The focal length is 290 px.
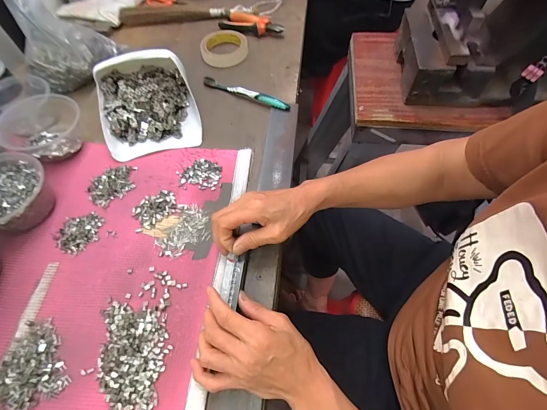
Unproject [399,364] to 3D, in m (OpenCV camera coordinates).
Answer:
(0.172, 0.217, 0.395)

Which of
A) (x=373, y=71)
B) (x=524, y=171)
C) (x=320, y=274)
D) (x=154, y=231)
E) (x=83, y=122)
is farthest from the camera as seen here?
(x=320, y=274)

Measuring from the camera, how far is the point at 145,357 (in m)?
0.321

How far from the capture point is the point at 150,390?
306mm

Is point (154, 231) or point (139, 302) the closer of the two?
point (139, 302)

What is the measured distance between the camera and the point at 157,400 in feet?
0.994

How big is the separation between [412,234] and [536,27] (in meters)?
0.389

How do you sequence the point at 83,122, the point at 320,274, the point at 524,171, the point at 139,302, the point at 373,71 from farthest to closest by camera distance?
the point at 320,274, the point at 373,71, the point at 83,122, the point at 139,302, the point at 524,171

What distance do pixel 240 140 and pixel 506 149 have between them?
363 mm

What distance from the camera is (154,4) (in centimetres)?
74.5

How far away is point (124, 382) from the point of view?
1.010ft

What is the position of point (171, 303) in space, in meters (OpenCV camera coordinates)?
(-0.123, 0.119, 0.352)

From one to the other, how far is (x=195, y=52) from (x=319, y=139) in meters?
0.512

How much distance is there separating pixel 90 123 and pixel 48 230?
209 millimetres

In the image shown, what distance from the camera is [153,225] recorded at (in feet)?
1.329

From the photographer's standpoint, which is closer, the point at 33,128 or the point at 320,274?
the point at 33,128

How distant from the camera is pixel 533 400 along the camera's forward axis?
0.204 meters

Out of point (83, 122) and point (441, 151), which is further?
point (83, 122)

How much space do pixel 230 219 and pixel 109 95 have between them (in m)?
0.345

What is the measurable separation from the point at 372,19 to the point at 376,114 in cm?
66.5

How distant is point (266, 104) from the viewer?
52.7 cm

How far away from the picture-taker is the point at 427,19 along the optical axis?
0.588m

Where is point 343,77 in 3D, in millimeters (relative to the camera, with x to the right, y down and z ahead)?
(189, -346, 783)
